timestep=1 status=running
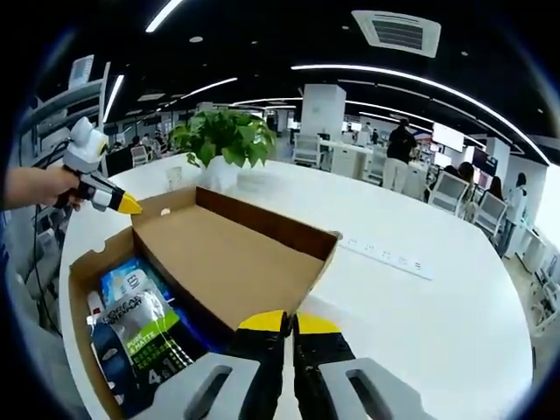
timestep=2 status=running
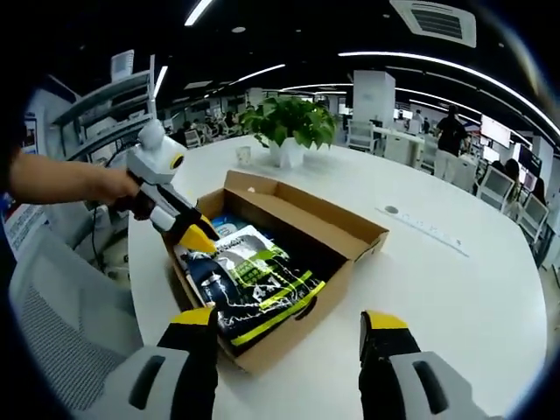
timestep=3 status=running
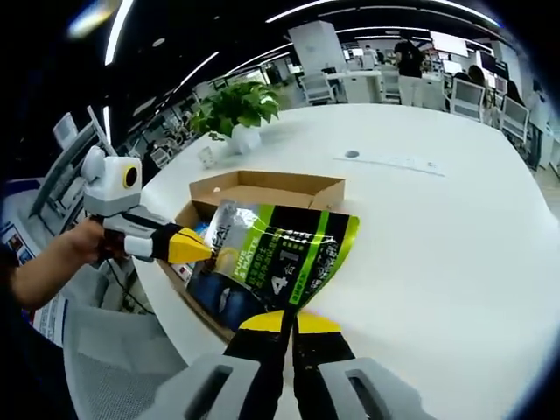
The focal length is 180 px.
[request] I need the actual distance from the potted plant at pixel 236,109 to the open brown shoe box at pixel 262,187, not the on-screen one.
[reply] around 359 mm
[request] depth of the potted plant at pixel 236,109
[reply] around 547 mm
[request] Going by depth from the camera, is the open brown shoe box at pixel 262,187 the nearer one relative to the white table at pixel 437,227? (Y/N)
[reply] N
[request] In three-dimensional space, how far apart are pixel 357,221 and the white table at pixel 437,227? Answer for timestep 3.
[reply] around 235 mm
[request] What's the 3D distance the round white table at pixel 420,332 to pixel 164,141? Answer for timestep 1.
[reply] around 5873 mm
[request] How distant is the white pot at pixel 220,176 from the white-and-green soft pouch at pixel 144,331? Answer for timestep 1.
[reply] around 565 mm
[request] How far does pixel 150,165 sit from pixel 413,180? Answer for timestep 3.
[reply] around 3063 mm
